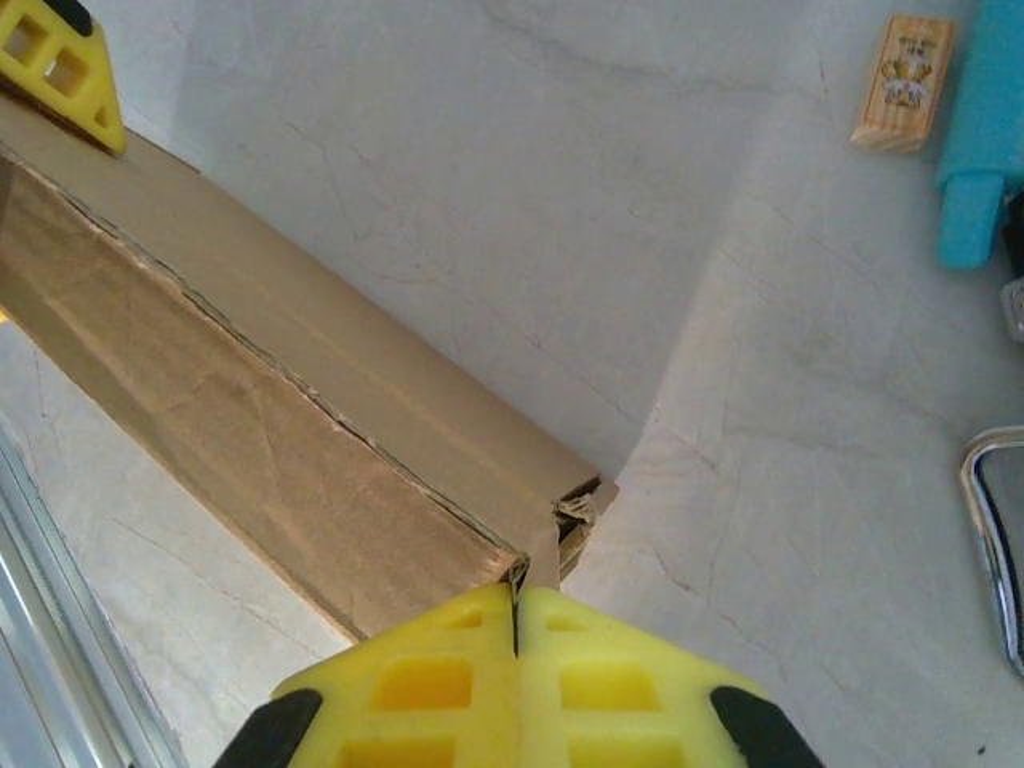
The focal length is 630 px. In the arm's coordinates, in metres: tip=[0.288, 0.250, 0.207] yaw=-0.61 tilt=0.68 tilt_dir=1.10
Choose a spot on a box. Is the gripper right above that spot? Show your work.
Box: at (240, 336)
Spot straight below the gripper: (564, 557)
Error right in the picture ~ -0.064 m
Error up in the picture ~ 0.057 m
Picture right, in the arm's axes = (cos(yaw), sin(yaw)) = (cos(-0.61), sin(-0.61)) = (0.820, -0.573)
Picture up, in the arm's axes = (-sin(yaw), cos(yaw)) = (0.573, 0.820)
Move = error right * picture right + error up * picture up = -0.064 * (0.820, -0.573) + 0.057 * (0.573, 0.820) = (-0.020, 0.083) m
New position = tip + move = (0.288, 0.250) + (-0.020, 0.083) = (0.268, 0.333) m
Length of the move = sqrt((-0.020)**2 + 0.083**2) = 0.085 m
Lined up (within 0.02 m)? 0.085 >= 0.02, so no
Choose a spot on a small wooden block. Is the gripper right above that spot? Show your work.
Small wooden block: at (906, 84)
Spot straight below the gripper: (564, 557)
Error right in the picture ~ 0.164 m
Error up in the picture ~ 0.207 m
Picture right, in the arm's axes = (cos(yaw), sin(yaw)) = (cos(-0.61), sin(-0.61)) = (0.820, -0.573)
Picture up, in the arm's axes = (-sin(yaw), cos(yaw)) = (0.573, 0.820)
Move = error right * picture right + error up * picture up = 0.164 * (0.820, -0.573) + 0.207 * (0.573, 0.820) = (0.253, 0.076) m
New position = tip + move = (0.288, 0.250) + (0.253, 0.076) = (0.541, 0.326) m
Length of the move = sqrt(0.253**2 + 0.076**2) = 0.264 m
Lined up (within 0.02 m)? 0.264 >= 0.02, so no
